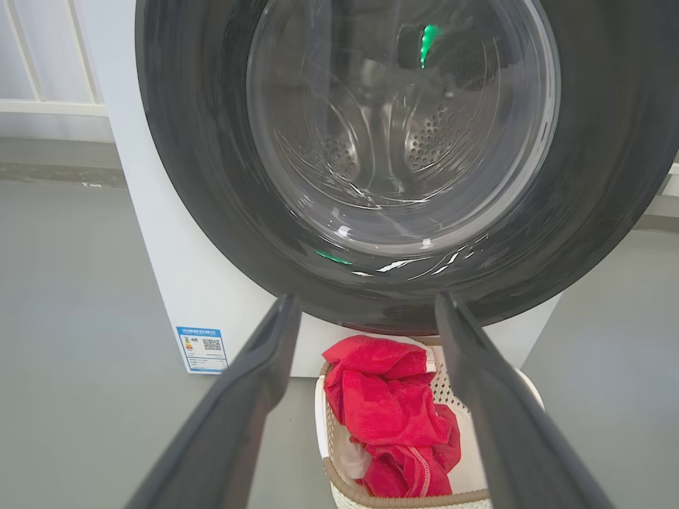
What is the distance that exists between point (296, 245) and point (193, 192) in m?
0.126

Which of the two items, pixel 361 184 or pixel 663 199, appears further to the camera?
pixel 663 199

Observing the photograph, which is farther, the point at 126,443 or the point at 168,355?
the point at 168,355

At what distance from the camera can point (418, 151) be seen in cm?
39.9

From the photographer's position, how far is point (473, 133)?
1.217ft

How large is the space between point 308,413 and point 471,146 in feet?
1.548

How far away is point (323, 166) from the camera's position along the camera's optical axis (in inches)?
16.71

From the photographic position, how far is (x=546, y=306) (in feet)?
1.624

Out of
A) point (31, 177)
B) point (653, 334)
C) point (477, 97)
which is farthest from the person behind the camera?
point (31, 177)

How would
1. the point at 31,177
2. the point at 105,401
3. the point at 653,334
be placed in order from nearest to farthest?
the point at 105,401 → the point at 653,334 → the point at 31,177

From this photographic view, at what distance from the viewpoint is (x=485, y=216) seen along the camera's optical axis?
15.44 inches

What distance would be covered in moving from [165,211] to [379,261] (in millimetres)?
266

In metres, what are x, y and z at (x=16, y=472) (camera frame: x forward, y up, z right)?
(0.487, -0.301, -0.445)

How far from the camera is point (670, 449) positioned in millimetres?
509

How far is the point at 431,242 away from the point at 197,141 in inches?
11.17

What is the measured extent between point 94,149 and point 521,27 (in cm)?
135.4

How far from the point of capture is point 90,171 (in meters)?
1.099

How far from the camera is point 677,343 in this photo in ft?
2.305

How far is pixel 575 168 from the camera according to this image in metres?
0.324

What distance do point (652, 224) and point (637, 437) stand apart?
1009 millimetres

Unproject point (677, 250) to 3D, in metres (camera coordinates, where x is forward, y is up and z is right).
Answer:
(1.054, 0.012, 1.161)

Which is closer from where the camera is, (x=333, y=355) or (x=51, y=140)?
(x=333, y=355)

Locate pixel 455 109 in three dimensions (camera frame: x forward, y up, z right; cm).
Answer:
(36.5, 16.0, 12.9)
